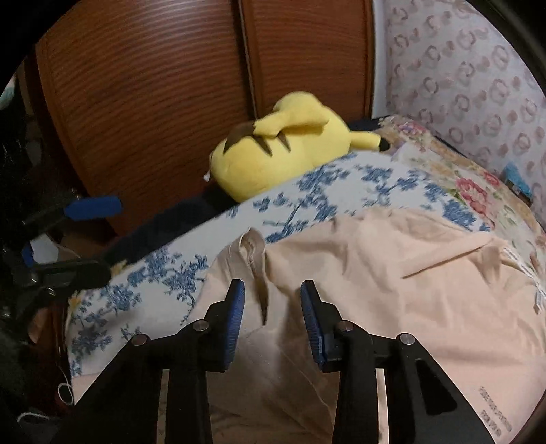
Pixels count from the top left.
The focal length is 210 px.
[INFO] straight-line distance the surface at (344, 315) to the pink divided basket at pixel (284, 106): Can't see any pink divided basket
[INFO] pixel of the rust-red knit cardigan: Can't see any rust-red knit cardigan
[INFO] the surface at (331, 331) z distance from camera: 0.075 m
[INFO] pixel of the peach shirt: (392, 290)
